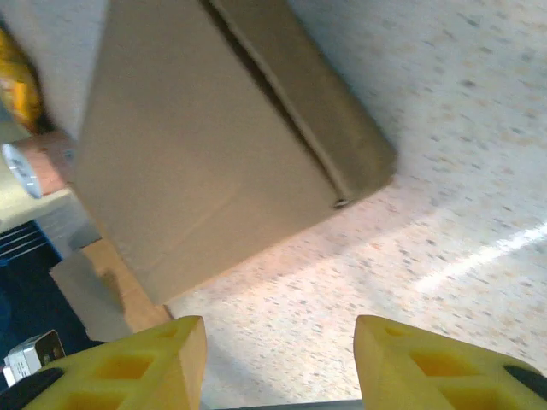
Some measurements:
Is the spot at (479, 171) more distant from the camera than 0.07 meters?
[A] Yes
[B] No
A
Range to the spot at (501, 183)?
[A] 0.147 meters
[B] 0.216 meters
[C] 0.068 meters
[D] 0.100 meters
A
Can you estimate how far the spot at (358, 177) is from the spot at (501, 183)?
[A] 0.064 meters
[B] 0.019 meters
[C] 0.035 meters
A
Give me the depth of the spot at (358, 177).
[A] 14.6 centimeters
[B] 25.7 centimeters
A
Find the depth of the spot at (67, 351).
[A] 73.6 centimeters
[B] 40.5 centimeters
A
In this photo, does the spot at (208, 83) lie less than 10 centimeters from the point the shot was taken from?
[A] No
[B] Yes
A
